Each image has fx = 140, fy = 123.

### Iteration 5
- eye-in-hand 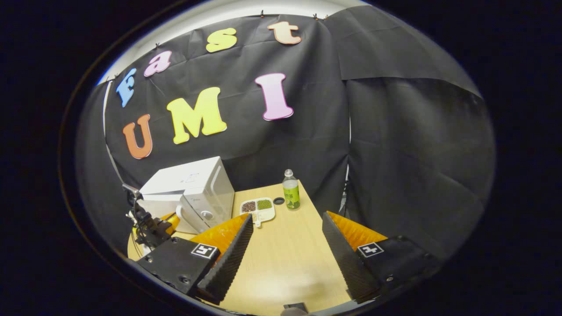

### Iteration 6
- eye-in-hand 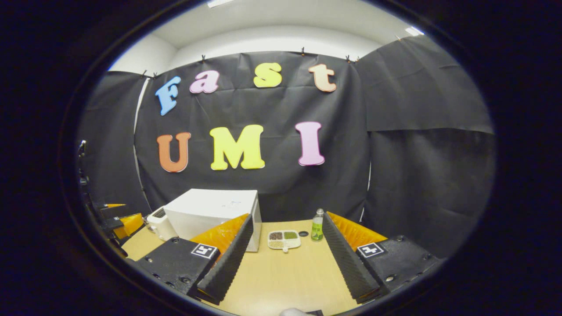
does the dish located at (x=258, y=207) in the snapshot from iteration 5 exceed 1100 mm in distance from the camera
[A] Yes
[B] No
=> [B]
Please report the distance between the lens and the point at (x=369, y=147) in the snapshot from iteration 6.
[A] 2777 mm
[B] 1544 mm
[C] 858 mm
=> [C]
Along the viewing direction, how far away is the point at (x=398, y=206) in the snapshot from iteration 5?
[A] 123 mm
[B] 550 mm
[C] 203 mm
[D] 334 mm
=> [B]
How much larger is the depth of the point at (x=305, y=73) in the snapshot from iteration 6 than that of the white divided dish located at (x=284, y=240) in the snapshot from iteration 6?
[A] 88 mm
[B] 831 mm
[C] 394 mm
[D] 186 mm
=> [D]
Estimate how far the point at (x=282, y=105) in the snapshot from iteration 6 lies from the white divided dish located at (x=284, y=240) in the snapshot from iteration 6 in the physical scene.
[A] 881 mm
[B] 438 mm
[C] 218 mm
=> [A]
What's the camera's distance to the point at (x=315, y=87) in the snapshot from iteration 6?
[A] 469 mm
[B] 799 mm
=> [B]
